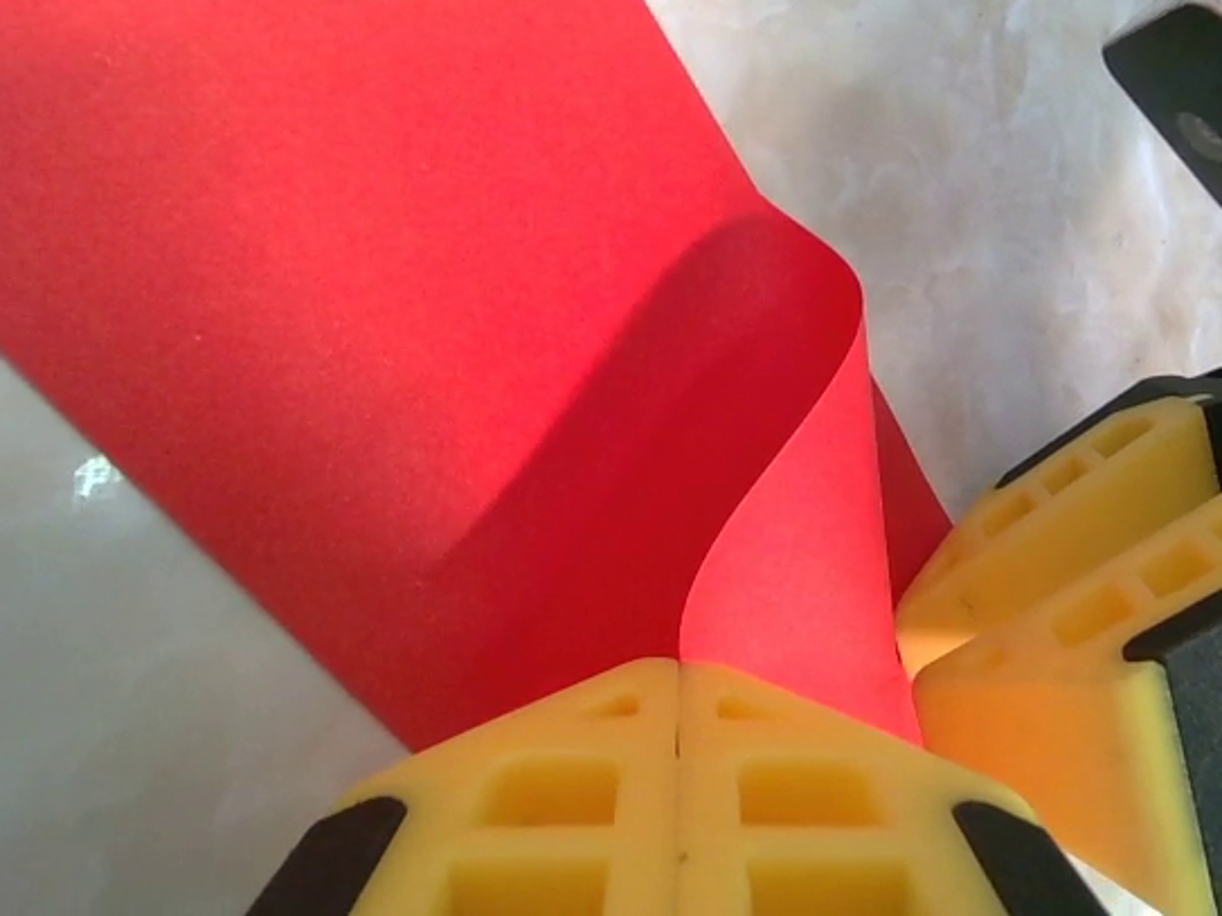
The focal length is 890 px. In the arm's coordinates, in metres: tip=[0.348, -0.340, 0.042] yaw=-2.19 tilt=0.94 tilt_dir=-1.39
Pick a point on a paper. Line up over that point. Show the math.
Paper: pixel (304, 174)
Spot straight below the gripper: (556, 680)
Error right in the image: about -0.034 m
Error up in the image: about 0.057 m
Image right, in the arm's axes = (cos(yaw), sin(yaw)) = (cos(-2.19), sin(-2.19)) = (-0.580, -0.814)
Image up, in the arm's axes = (-sin(yaw), cos(yaw)) = (0.814, -0.580)
Move = error right * image right + error up * image up = -0.034 * (-0.580, -0.814) + 0.057 * (0.814, -0.580) = (0.066, -0.005) m
Goal = tip + move = (0.348, -0.340) + (0.066, -0.005) = (0.414, -0.345) m
Length of the move = sqrt(0.066^2 + (-0.005)^2) = 0.066 m
Lined up before moving (within 0.02 m)? 0.066 >= 0.02, so no
